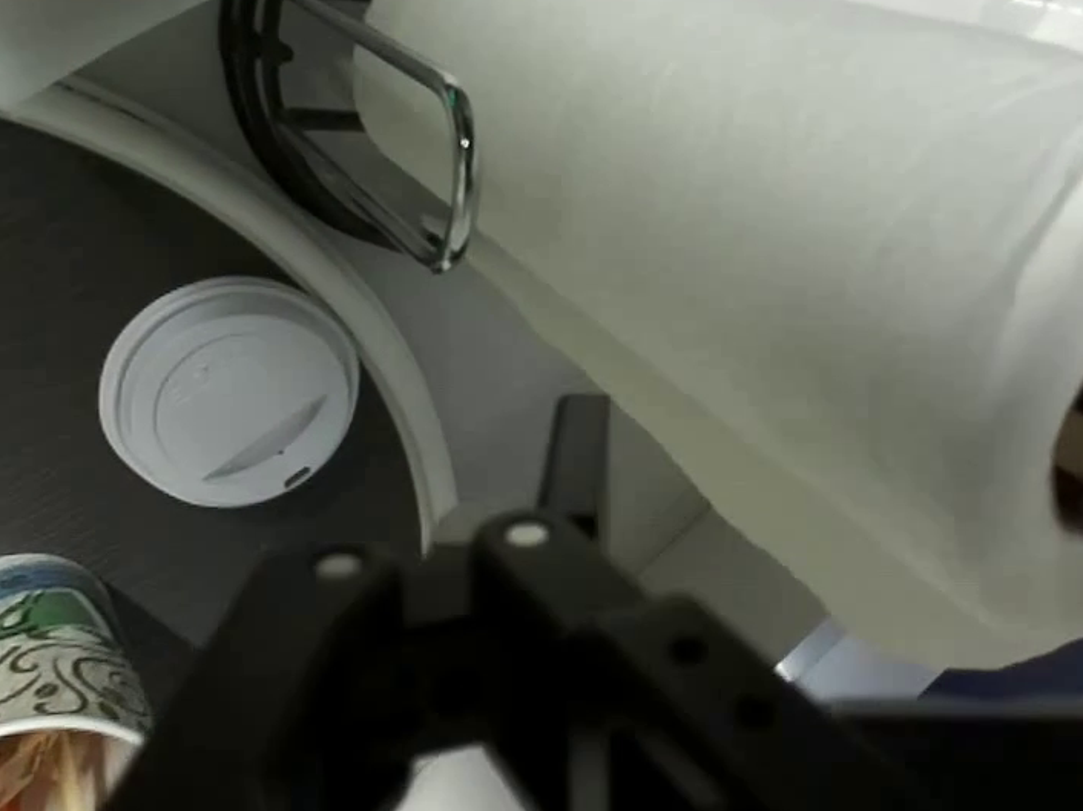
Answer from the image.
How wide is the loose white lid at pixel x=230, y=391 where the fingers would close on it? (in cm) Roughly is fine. 9 cm
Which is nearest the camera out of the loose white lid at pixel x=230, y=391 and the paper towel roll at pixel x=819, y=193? The paper towel roll
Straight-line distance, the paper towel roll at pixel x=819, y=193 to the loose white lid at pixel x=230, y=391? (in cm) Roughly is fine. 28 cm
